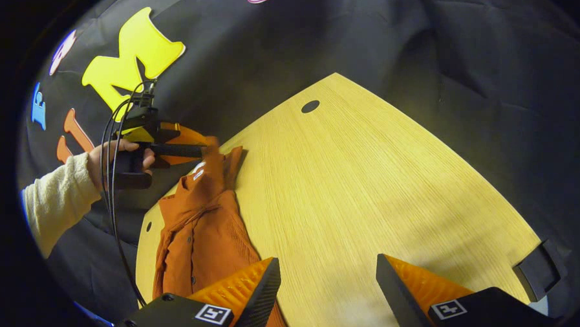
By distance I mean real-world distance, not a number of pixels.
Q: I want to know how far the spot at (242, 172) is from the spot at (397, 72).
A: roughly 60.5 centimeters
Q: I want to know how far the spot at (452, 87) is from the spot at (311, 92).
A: roughly 49.9 centimeters
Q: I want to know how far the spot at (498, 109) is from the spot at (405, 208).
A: roughly 54.8 centimeters
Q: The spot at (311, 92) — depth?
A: roughly 61.3 centimeters
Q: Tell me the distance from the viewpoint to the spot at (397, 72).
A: roughly 57.1 centimeters
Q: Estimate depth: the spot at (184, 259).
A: roughly 41.1 centimeters
